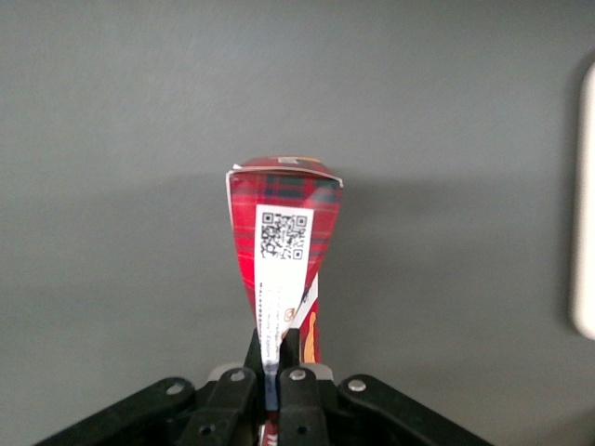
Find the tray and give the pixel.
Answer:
(584,204)

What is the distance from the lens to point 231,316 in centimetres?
33.1

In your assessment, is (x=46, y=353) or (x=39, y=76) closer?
(x=39, y=76)

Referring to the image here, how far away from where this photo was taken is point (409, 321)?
1.117ft

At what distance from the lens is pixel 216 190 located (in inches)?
11.87

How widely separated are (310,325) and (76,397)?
0.296 m

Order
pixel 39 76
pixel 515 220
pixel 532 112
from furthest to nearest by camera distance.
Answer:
pixel 515 220
pixel 532 112
pixel 39 76

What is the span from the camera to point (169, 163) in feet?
0.967

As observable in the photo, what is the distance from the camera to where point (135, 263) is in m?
0.315

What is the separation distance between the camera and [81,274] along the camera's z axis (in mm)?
315

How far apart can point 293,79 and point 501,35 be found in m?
0.167

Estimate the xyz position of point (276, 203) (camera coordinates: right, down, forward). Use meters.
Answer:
(-0.008, -0.009, 0.125)

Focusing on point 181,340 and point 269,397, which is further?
point 181,340

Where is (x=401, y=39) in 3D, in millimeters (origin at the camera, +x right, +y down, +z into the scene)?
(79, -147, 279)

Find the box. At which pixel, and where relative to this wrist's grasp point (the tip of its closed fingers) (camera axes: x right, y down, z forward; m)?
(284,232), offset (0.006, -0.051, -0.038)

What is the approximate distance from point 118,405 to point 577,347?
1.380ft

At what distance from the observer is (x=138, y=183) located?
0.976ft

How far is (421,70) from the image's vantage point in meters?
0.285

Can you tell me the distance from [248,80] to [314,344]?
203mm
